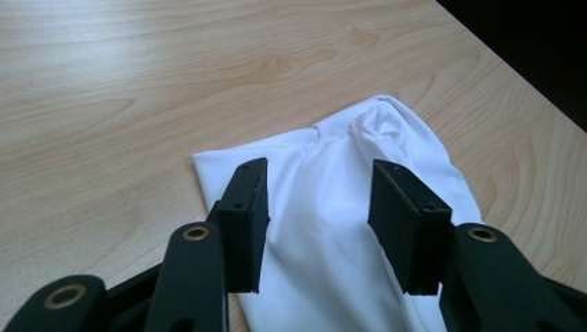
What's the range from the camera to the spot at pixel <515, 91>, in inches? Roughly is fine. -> Somewhere near 13 in.
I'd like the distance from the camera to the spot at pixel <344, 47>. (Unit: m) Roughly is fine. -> That's 0.26 m.
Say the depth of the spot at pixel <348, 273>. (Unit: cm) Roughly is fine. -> The camera is 12 cm from the spot at pixel <348, 273>.
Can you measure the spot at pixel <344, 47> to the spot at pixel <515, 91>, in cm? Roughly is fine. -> It comes to 21 cm.
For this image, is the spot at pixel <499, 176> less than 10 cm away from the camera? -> Nope
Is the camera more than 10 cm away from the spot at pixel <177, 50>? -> Yep
